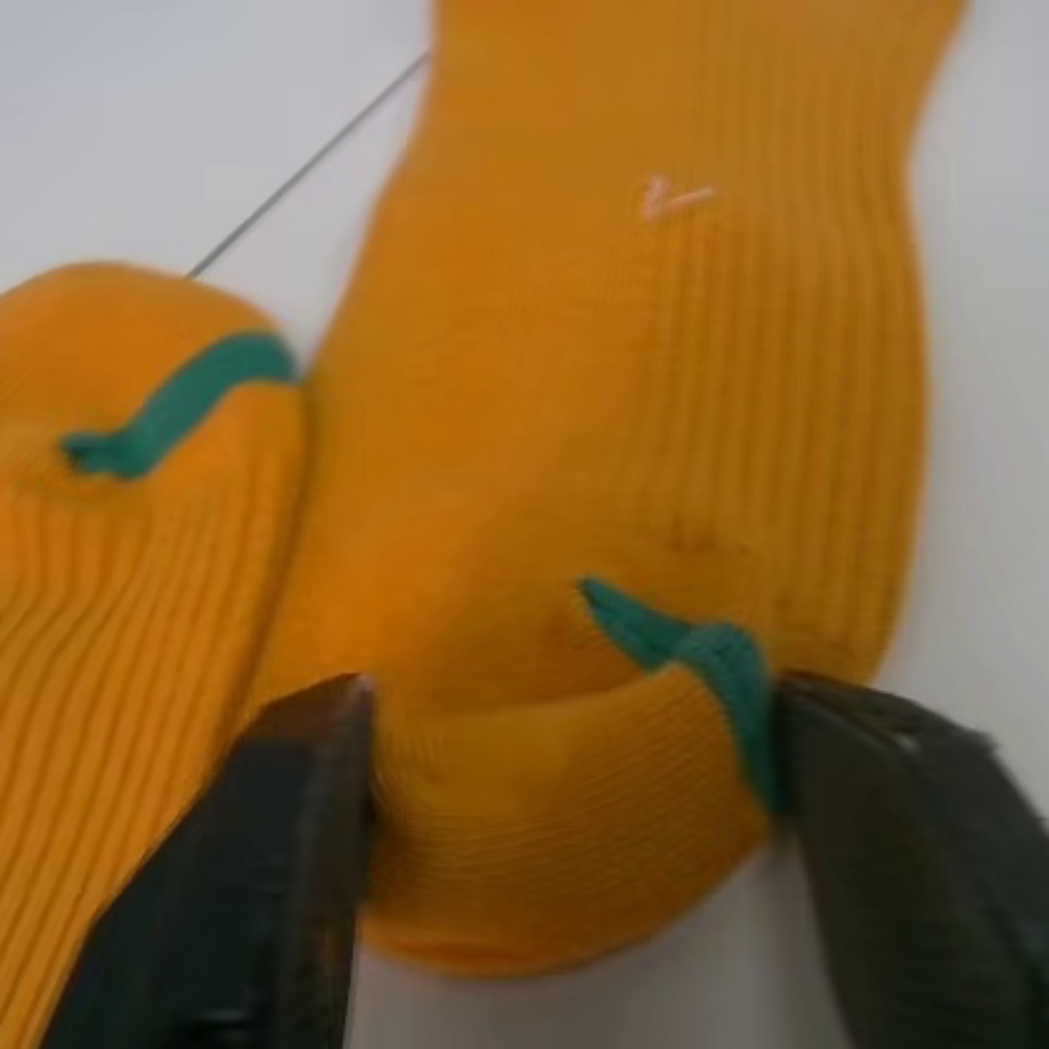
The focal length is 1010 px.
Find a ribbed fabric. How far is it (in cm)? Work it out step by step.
Position in the image: (626, 344)
Opposite edges: (312, 417), (910, 520)
Size in the image = sqrt((910 - 312)**2 + (520 - 417)**2) = 607 px
True size ~ 7.2 cm
Depth = focal length * true size / size in the image = 1010 * 7.2 / 607 = 12.0 cm
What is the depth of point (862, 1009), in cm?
7.5
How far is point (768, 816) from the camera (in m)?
0.092
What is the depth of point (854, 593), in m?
0.099
